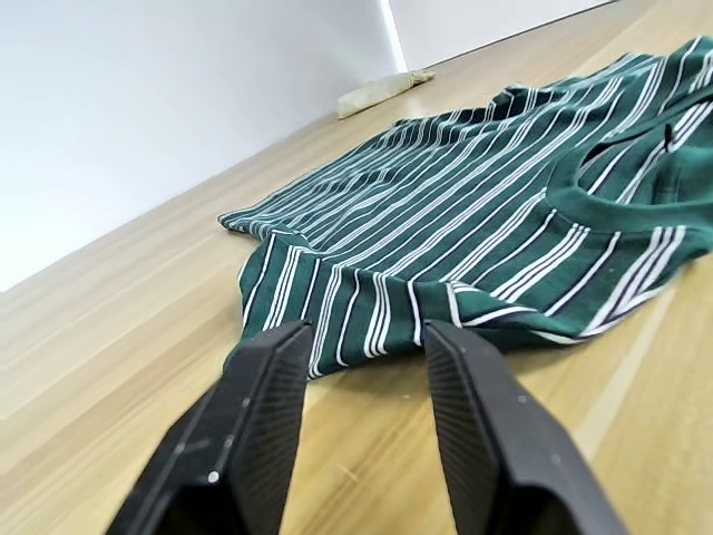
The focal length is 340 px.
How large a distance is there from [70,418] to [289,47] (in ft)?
2.77

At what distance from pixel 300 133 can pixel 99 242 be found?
0.45 metres

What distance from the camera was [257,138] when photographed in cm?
76.8

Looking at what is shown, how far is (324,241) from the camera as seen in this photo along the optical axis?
28.0 cm

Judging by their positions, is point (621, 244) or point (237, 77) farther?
point (237, 77)

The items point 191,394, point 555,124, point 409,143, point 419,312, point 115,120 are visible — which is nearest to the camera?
point 419,312

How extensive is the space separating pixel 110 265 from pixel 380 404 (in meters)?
0.47

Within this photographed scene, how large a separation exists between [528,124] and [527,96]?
2.68 inches

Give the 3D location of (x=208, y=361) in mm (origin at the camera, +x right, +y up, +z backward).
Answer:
(-95, -45, -211)

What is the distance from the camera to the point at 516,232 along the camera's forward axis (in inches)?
7.54

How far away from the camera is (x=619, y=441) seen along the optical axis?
10.5 cm

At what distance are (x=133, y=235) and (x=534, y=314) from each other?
600mm

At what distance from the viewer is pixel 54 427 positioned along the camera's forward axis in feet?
0.69

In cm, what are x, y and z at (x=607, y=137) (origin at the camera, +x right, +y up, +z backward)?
(16.9, 10.4, -23.0)

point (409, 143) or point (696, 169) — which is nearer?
point (696, 169)

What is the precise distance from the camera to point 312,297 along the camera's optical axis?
20.2 cm

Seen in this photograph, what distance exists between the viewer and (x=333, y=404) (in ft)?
0.50

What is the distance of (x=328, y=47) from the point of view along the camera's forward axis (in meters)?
0.82

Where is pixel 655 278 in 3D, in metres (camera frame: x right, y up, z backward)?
(0.121, 0.005, -0.138)

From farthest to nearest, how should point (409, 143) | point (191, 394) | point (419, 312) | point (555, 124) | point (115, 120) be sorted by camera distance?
point (115, 120), point (409, 143), point (555, 124), point (191, 394), point (419, 312)

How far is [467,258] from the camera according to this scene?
0.626 ft

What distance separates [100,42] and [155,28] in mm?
99

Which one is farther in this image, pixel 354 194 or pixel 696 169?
pixel 354 194
